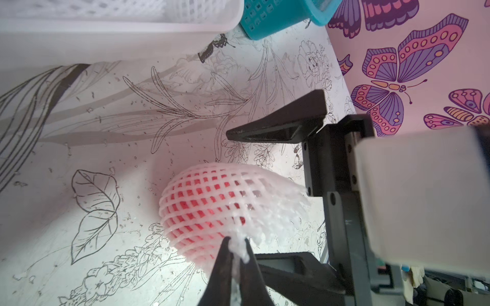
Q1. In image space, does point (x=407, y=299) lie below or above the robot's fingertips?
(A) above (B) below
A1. B

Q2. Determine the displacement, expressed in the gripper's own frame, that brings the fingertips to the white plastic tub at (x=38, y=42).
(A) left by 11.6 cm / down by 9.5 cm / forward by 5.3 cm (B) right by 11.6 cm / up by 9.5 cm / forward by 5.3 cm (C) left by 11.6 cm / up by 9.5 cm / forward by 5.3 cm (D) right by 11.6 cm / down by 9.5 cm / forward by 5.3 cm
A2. C

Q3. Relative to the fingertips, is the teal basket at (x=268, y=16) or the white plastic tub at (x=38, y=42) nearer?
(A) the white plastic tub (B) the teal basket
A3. A

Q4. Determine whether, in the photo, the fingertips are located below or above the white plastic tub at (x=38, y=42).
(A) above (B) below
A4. B

